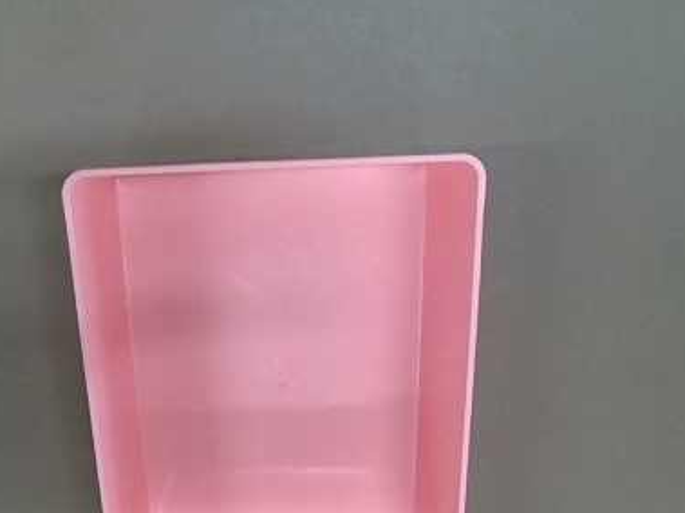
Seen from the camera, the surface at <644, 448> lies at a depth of 58.3 cm.
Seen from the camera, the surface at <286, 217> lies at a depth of 50.5 cm.
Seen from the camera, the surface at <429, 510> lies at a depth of 53.7 cm.
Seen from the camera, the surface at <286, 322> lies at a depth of 52.4 cm.
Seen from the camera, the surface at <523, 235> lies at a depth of 52.9 cm.
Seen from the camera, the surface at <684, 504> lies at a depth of 60.1 cm.
